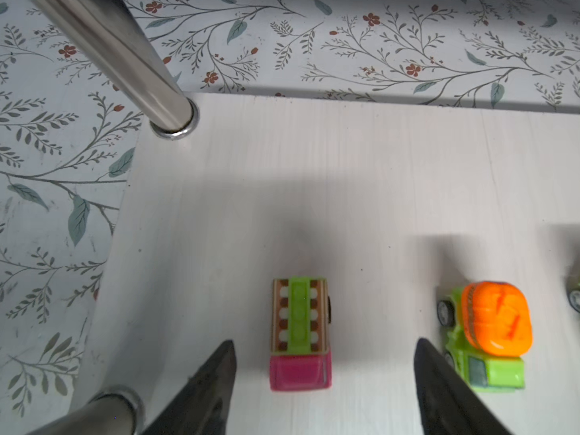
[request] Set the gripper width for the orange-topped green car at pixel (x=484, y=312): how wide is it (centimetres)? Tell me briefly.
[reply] Roughly 3.9 centimetres.
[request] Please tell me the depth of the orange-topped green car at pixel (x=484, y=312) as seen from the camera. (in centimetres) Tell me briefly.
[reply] Maybe 11.9 centimetres.
